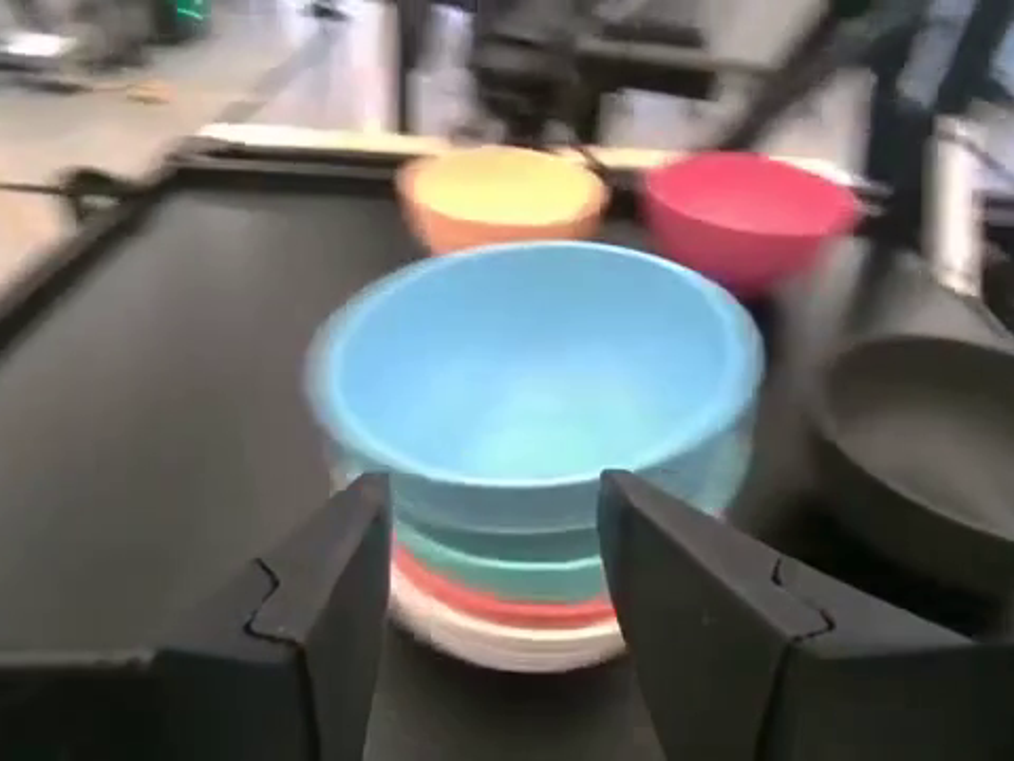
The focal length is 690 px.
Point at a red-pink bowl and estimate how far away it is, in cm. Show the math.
Position in the image: (791, 214)
Opposite edges: (647, 191), (822, 249)
Apparent span = √((822 − 647)² + (249 − 191)²) = 184 px
Physical span ≈ 14.0 cm
Depth = focal length × physical span / apparent span = 690 × 14.0 / 184 = 52.5 cm
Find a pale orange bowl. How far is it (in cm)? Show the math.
Position in the image: (495, 193)
Opposite edges: (404, 207), (603, 184)
Apparent span = √((603 − 404)² + (207 − 184)²) = 200 px
Physical span ≈ 15.8 cm
Depth = focal length × physical span / apparent span = 690 × 15.8 / 200 = 54.5 cm
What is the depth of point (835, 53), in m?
0.568
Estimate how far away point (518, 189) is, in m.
0.554
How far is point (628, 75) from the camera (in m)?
0.938
